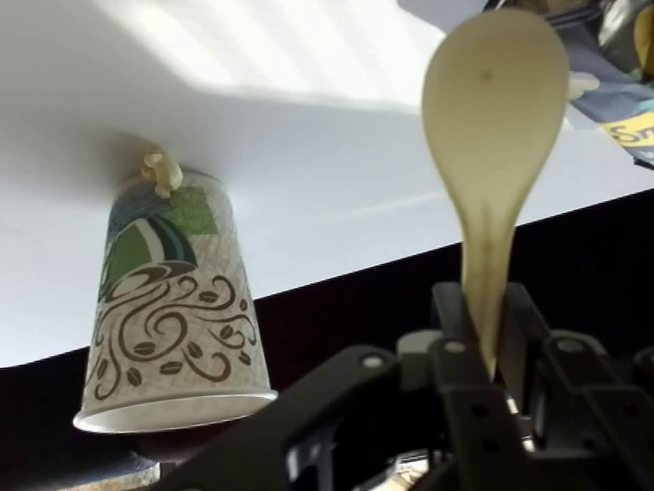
| measured depth of the spot at (356, 164) | 30.0 centimetres |
| measured depth of the spot at (42, 433) | 108.4 centimetres |
| measured depth of the spot at (207, 489) | 8.6 centimetres |
| measured depth of the spot at (195, 326) | 24.9 centimetres |
| measured depth of the spot at (91, 359) | 25.6 centimetres |
| measured depth of the spot at (4, 424) | 111.1 centimetres |
